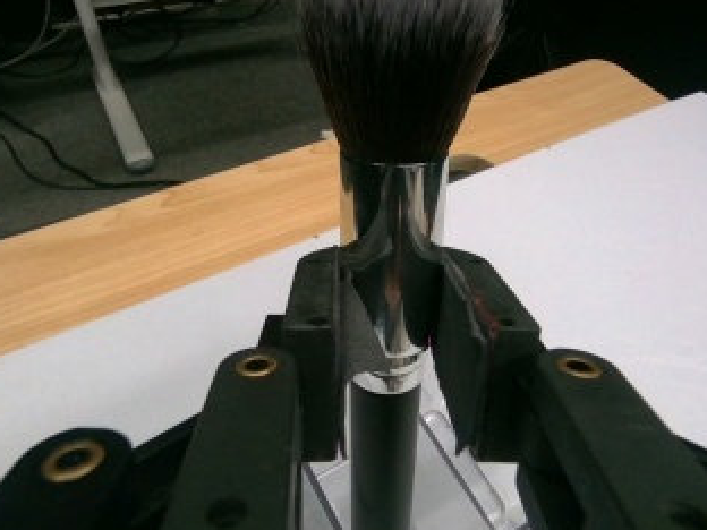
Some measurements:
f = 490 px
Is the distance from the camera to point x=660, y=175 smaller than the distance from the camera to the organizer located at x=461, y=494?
no

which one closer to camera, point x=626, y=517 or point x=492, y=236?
point x=626, y=517

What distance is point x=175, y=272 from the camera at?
around 305 mm

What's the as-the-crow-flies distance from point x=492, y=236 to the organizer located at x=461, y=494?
around 170 mm

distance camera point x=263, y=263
around 291 mm

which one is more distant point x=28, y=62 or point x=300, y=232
point x=28, y=62

